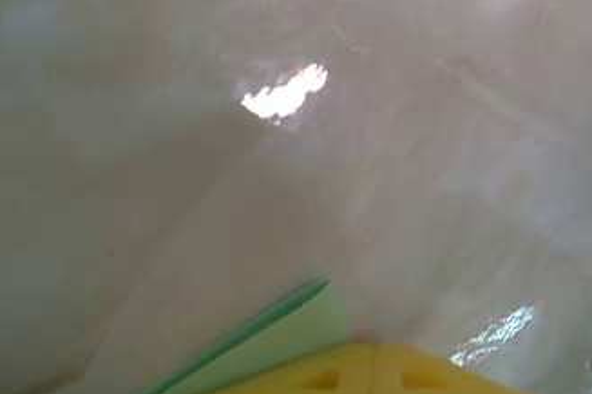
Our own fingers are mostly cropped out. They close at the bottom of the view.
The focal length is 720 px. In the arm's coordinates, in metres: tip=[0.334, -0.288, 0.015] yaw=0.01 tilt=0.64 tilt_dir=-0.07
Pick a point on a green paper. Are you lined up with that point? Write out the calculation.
Green paper: pixel (305, 324)
Going straight down, the gripper lands at: (365, 373)
Offset right in the image ≈ -0.009 m
Offset up in the image ≈ 0.014 m
Image right, in the arm's axes = (cos(yaw), sin(yaw)) = (cos(0.01), sin(0.01)) = (1.000, 0.010)
Image up, in the arm's axes = (-sin(yaw), cos(yaw)) = (-0.010, 1.000)
Move = offset right * image right + offset up * image up = -0.009 * (1.000, 0.010) + 0.014 * (-0.010, 1.000) = (-0.009, 0.014) m
New position = tip + move = (0.334, -0.288) + (-0.009, 0.014) = (0.325, -0.274) m
Distance to move = sqrt((-0.009)^2 + 0.014^2) = 0.017 m
Lined up (within 0.02 m)? 0.017 < 0.02, so yes
